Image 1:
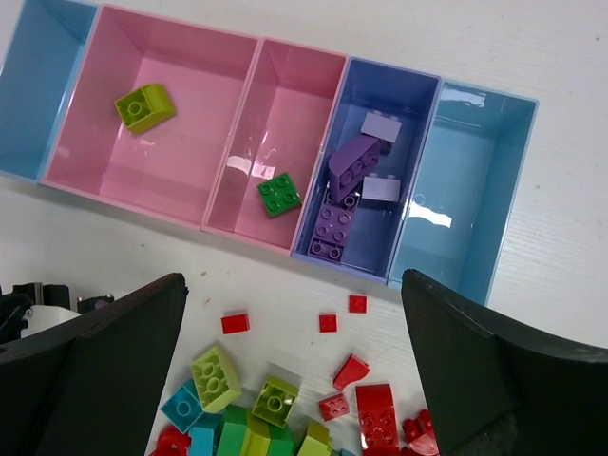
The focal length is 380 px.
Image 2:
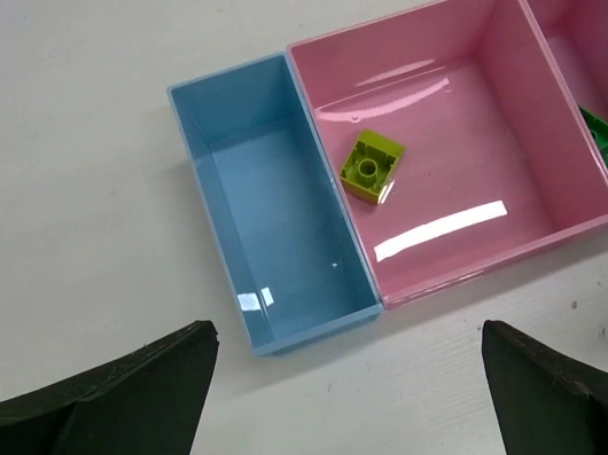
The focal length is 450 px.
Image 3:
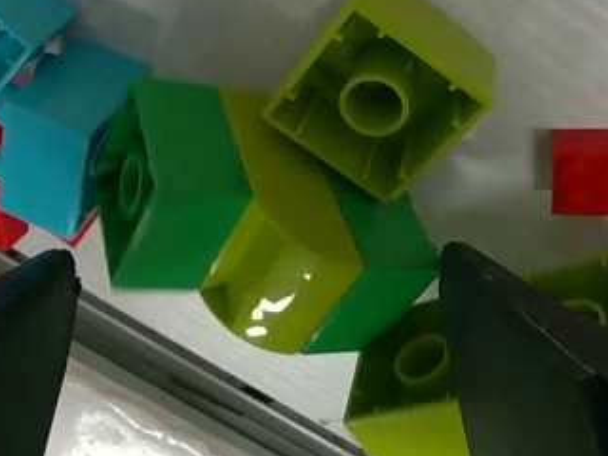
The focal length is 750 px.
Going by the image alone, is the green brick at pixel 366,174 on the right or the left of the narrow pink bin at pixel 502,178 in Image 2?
left
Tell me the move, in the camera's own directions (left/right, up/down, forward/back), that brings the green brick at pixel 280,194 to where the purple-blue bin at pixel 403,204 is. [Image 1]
right by 9.7 cm / down by 1.3 cm / back by 5.6 cm
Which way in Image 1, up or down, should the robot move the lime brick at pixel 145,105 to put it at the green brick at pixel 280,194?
down
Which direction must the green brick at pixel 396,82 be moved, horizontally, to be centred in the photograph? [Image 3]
left
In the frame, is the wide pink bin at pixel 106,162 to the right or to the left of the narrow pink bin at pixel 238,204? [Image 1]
left
